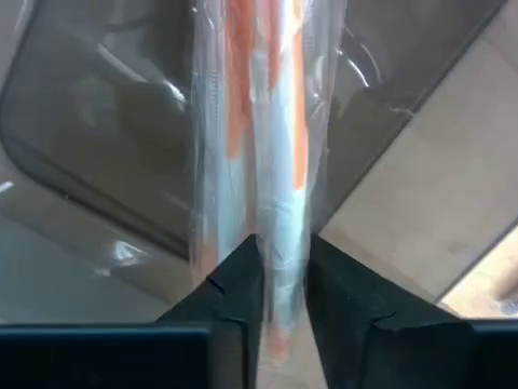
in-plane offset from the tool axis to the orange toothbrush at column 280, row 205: Left 0.2 inches and up 0.8 inches.
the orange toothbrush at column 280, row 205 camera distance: 3.6 inches.
